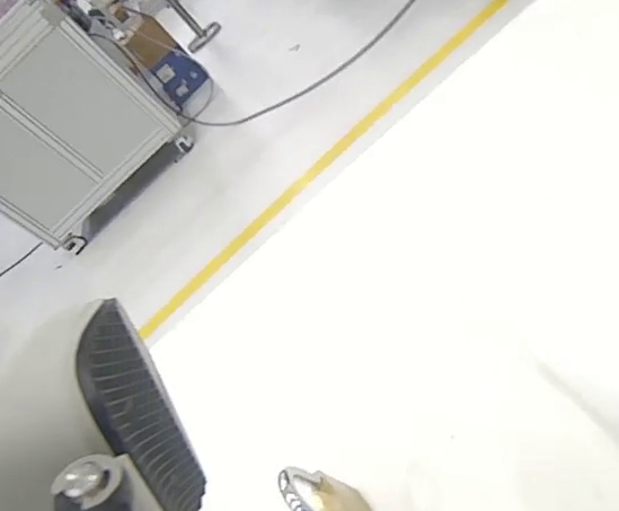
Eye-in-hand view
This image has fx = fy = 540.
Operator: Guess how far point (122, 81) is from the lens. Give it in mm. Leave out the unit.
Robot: 3029
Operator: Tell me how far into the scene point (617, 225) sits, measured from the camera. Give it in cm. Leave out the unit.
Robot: 27.1
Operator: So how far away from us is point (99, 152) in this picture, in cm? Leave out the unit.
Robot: 315.4
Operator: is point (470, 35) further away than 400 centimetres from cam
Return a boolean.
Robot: False
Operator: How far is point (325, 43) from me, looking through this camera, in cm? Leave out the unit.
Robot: 295.6
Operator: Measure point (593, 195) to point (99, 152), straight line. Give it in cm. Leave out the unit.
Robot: 315.8
